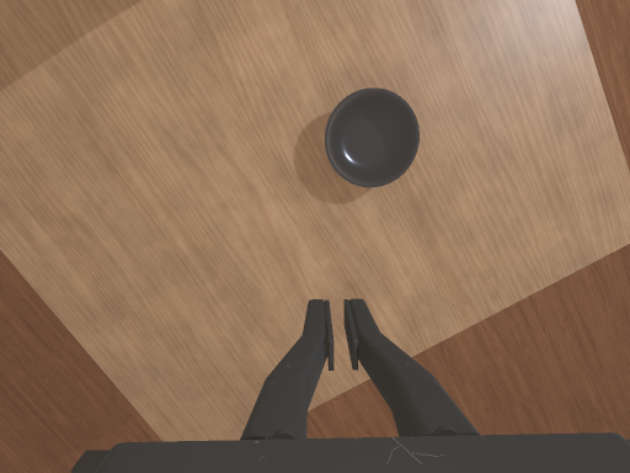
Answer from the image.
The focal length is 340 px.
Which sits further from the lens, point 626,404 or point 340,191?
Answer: point 626,404
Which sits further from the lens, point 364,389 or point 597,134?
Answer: point 364,389
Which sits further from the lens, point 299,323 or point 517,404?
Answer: point 517,404
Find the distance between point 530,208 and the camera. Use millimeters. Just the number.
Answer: 413
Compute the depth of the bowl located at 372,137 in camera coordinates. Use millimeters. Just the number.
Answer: 379
